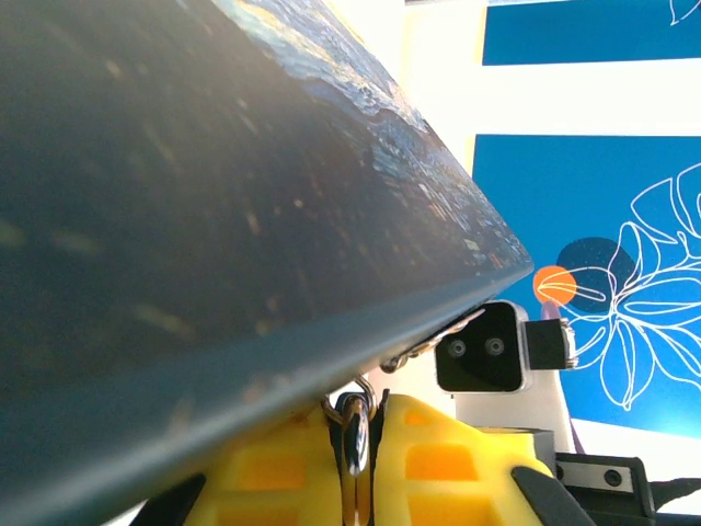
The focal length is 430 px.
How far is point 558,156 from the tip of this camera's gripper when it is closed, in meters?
0.665

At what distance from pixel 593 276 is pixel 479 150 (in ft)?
0.834

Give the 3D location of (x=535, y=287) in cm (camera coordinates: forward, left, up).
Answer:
(64.6, -27.7, -3.8)

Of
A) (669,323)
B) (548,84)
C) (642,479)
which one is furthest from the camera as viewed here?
(548,84)

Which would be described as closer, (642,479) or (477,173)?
(642,479)

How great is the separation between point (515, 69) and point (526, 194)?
0.656 feet

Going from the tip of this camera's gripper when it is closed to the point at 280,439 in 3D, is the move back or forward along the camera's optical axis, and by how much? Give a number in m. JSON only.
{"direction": "back", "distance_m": 0.020}

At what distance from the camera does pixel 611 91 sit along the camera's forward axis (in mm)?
633

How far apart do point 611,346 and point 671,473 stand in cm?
18.3

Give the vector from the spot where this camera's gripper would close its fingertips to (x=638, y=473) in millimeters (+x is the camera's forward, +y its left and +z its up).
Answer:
(68, -107, -45)

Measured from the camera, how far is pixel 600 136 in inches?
24.93

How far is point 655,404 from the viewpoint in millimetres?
593

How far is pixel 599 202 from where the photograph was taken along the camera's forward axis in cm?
62.9

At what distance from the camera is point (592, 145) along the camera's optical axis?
25.05 inches

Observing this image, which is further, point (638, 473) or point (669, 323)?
point (669, 323)

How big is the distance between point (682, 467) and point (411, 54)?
0.730 meters

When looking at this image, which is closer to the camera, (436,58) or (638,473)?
(638,473)

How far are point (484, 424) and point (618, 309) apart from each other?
1.700ft

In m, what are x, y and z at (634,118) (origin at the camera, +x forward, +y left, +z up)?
(0.623, -0.414, 0.209)

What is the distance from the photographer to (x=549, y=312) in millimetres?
637

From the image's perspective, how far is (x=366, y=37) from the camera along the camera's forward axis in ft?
1.628

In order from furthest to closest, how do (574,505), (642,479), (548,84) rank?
(548,84), (642,479), (574,505)

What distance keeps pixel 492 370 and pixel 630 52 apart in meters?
0.659

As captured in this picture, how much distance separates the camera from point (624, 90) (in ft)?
2.062

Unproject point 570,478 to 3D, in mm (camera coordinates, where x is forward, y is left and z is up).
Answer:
(167, -86, -84)

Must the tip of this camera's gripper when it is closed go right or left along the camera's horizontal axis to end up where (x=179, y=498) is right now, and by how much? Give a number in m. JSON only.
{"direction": "left", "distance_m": 0.025}

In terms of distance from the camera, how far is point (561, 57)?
2.149 feet
